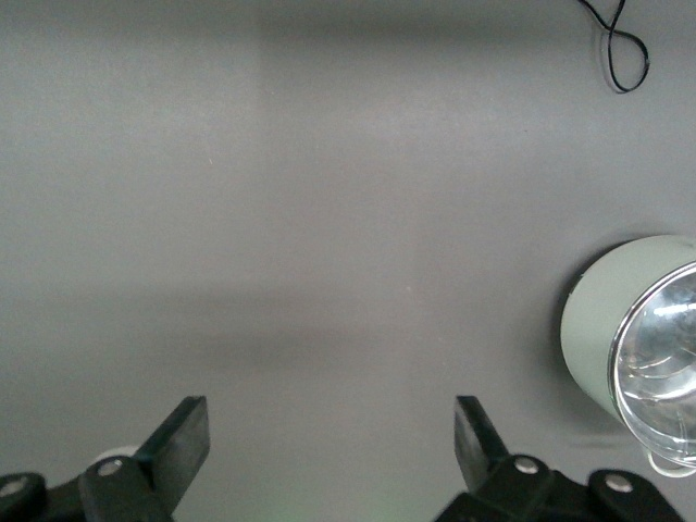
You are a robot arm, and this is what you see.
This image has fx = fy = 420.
Q1. How far is the pale green pot seen at (x=608, y=338) from where the picture was taken? Give it in inches. Answer in JSON.
A1. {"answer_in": 18.2}

Q2. Quick one: depth of pixel (x=293, y=156)? Give it in inches. Answer in JSON.
A2. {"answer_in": 21.2}

Q3. Report the point-to-point distance between the pale green pot seen at (x=608, y=338) and pixel (x=510, y=203). Give it in inches. Answer in JSON.
A3. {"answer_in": 7.8}

Q4. Pixel (x=510, y=203) — depth? Give it in inches. Answer in JSON.
A4. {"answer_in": 21.5}

Q5. What distance is pixel (x=226, y=385) from the camera at? Give it in inches. Answer in JSON.
A5. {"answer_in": 23.7}

Q6. Give the depth of pixel (x=634, y=356) relative to the camera. Give it in inches. Answer in JSON.
A6. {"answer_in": 22.1}

